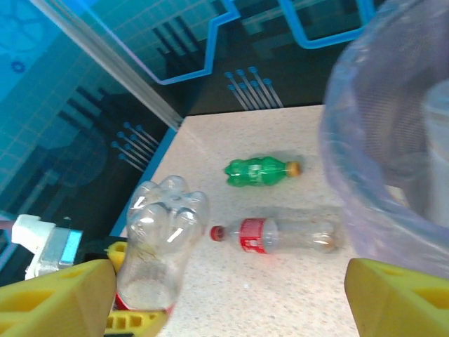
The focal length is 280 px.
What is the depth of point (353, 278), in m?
0.089
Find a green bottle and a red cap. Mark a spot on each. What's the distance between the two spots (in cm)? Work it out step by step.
Green bottle: at (267, 171), depth: about 53.6 cm
Red cap: at (217, 232), depth: about 56.4 cm
Gap in the image plane: about 15.8 cm
Depth gap = 56.4 - 53.6 = 2.8 cm
Straight-line distance = sqrt(gap in the image plane^2 + depth gap^2) = sqrt(15.8^2 + 2.8^2) = 16.0 cm
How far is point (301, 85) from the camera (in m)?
0.600
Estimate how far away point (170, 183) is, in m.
0.221
